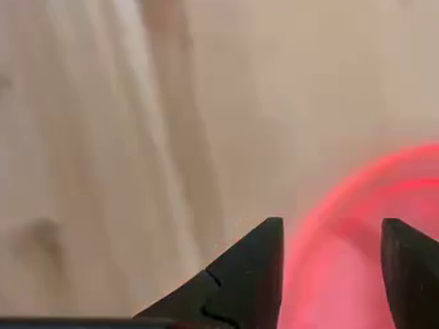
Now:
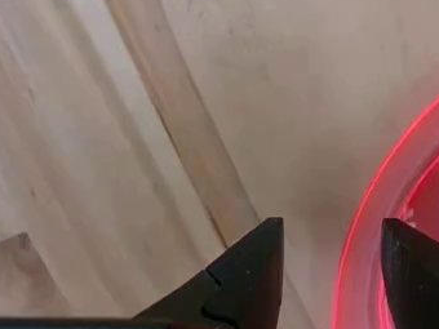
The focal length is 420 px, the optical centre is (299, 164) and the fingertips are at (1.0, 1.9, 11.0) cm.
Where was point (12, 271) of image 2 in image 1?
[34, 248]
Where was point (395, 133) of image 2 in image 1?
[330, 191]
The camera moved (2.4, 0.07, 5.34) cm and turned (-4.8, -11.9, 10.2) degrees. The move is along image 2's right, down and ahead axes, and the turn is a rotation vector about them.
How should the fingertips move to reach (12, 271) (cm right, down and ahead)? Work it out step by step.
Same point in image 1: (34, 248)
Lens distortion: small
With the camera's turn undone = (34, 248) rotated by (4.8, 11.9, -10.2) degrees = (159, 239)
Parallax in x = 159 - 12 = 147 px
Pixels from centre = 159 - 299 = -140 px
Depth = (focal length · move right - pixels from centre · move ahead) / parallax = (420 · 2.4 - (-140) · 5.34) / 147 = (1008 - (-747.6)) / 147 = 1755.6 / 147 = 11.9 cm
Right of the camera = (x - centre x) · depth / focal length = (12 - 299) · 11.9 / 420 = -8.1 cm
Down from the camera = (y - centre y) · depth / focal length = (271 - 164) · 11.9 / 420 = 3.0 cm
From the fingertips = (right, down, depth) - fingertips = (-8.1, 3.0, 11.9) - (1.0, 1.9, 11.0) = (-9.1, 1.1, 0.9) cm
Between the fingers? no
